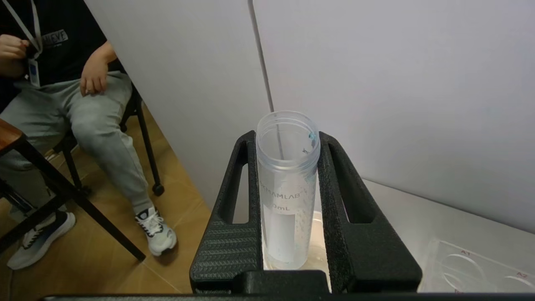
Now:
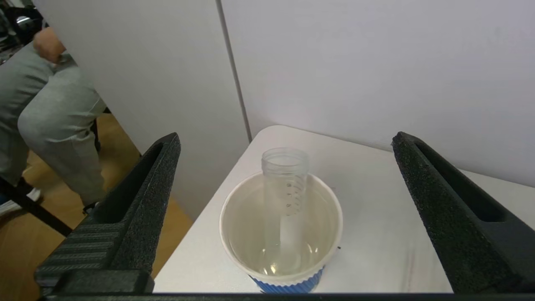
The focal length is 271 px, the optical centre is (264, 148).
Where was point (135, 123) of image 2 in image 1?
[185, 145]
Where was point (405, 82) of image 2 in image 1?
[418, 139]
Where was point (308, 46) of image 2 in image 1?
[337, 104]
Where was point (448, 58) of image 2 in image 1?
[452, 124]
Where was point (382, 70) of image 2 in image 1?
[398, 127]
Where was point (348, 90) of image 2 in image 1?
[370, 140]
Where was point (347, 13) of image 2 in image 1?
[368, 85]
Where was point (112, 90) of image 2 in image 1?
[168, 118]
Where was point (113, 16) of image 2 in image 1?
[178, 66]
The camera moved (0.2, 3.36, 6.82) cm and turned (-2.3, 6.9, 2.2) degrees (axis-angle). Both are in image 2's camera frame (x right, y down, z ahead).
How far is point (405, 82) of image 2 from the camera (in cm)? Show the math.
In image 1: (418, 139)
Lens distortion: small
Without the rotation = (418, 139) rotated by (2.3, -6.9, -2.2) degrees = (377, 124)
Disparity in y = 124 - 82 = 42 px
Pixels from centre = 124 - 148 = -24 px
Depth = (focal length * move down - pixels from centre * move ahead) / disparity = (271 * 3.36 - (-24) * 6.82) / 42 = (910.56 - (-163.68)) / 42 = 1074.24 / 42 = 25.6 cm
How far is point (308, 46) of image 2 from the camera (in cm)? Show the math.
In image 1: (337, 104)
Lens distortion: small
Without the rotation = (337, 104) rotated by (2.3, -6.9, -2.2) degrees = (301, 92)
Disparity in y = 92 - 46 = 46 px
Pixels from centre = 92 - 148 = -56 px
Depth = (focal length * move down - pixels from centre * move ahead) / disparity = (271 * 3.36 - (-56) * 6.82) / 46 = (910.56 - (-381.92)) / 46 = 1292.48 / 46 = 28.1 cm
